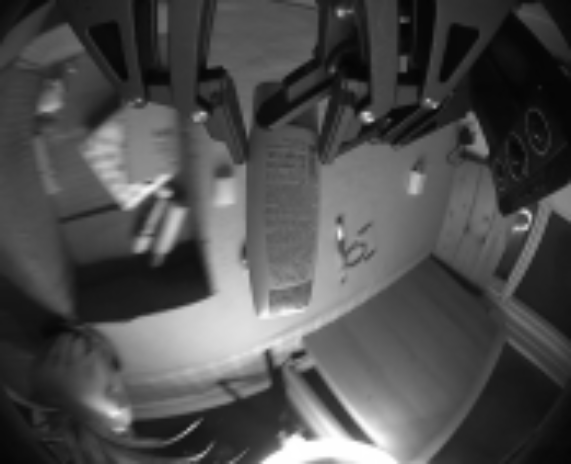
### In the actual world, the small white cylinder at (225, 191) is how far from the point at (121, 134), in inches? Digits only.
4.6

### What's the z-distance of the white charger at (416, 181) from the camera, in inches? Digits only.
15.2

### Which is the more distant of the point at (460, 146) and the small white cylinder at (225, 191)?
point at (460, 146)

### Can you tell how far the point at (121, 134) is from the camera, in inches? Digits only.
5.1

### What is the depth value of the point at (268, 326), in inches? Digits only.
14.0

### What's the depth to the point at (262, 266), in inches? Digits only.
4.7

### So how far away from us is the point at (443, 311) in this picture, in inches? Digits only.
18.6

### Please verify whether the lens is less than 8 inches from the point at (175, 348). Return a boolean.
False

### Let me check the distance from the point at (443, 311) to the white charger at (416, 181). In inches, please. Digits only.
16.0

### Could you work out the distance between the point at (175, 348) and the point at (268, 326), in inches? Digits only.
6.6

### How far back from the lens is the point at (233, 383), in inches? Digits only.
15.7

